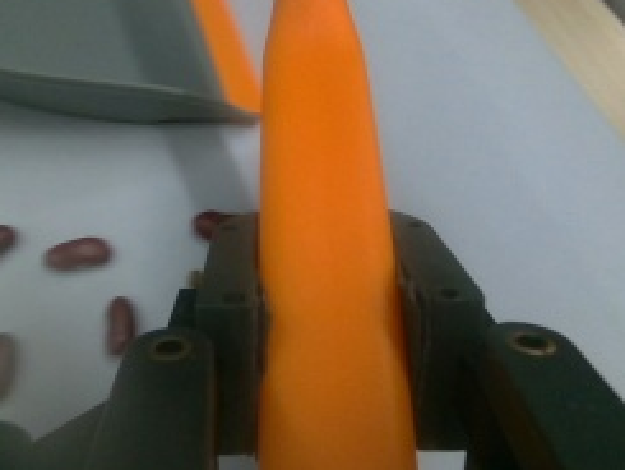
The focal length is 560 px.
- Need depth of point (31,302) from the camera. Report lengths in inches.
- 5.3 in
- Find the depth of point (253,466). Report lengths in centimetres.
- 12.1 cm
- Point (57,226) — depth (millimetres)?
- 148 mm
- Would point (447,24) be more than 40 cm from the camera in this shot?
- Nope
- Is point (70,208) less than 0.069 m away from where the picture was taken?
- Nope
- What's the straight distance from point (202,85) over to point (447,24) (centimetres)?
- 12.5 cm
